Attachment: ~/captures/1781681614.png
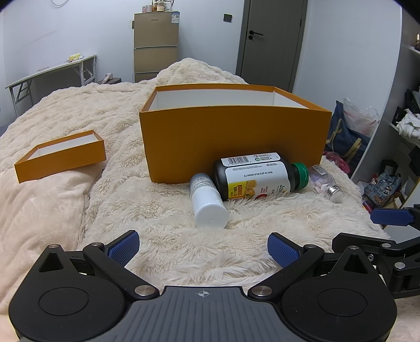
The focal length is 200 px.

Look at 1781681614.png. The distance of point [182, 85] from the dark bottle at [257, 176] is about 29.4 centimetres.
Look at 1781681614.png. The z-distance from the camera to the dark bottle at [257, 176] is 23.5 centimetres.
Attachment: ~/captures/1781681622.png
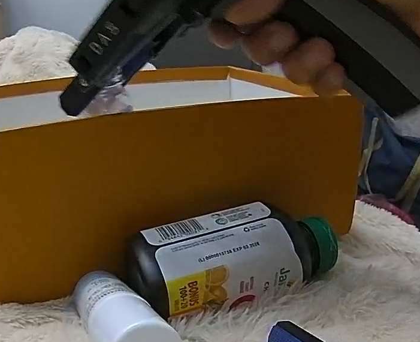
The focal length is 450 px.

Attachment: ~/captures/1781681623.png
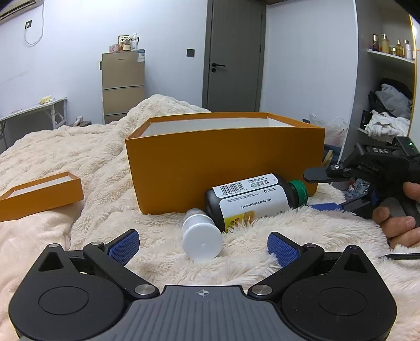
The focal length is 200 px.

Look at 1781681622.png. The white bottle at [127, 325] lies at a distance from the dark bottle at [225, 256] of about 8.8 centimetres.
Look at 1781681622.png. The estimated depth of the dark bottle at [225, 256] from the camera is 24.5 centimetres.
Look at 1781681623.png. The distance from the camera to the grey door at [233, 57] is 194.5 centimetres.
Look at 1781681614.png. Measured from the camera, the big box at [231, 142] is 26.0 centimetres away.
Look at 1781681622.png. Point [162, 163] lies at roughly 26.9 centimetres from the camera.
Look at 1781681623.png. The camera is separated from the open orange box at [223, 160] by 25.2 centimetres.
